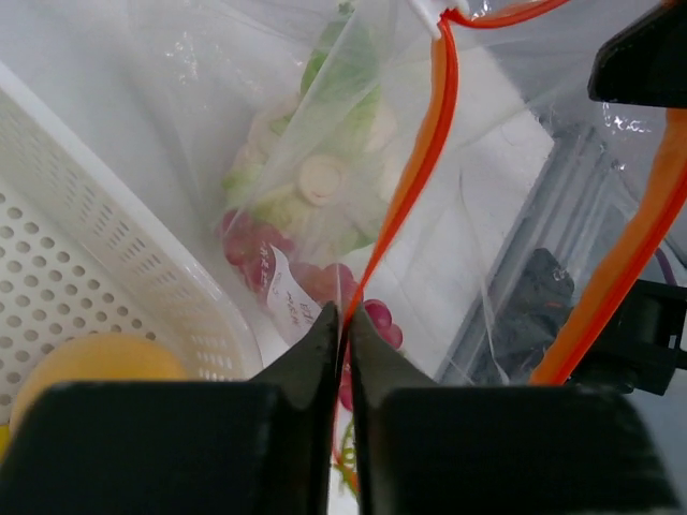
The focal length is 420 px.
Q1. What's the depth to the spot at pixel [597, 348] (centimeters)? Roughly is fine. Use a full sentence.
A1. The spot at pixel [597, 348] lies at roughly 32 centimeters from the camera.

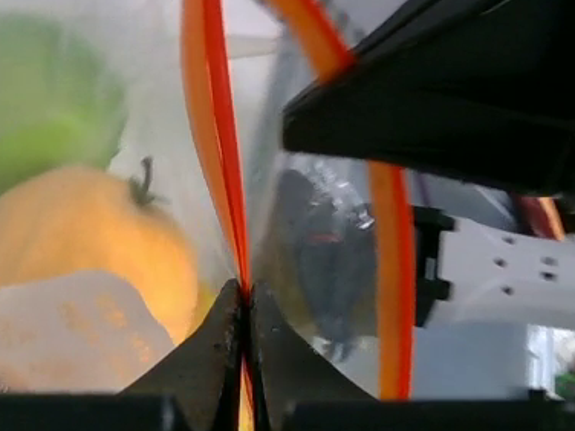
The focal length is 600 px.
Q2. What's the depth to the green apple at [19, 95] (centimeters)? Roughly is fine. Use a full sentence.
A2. The green apple at [19, 95] lies at roughly 35 centimeters from the camera.

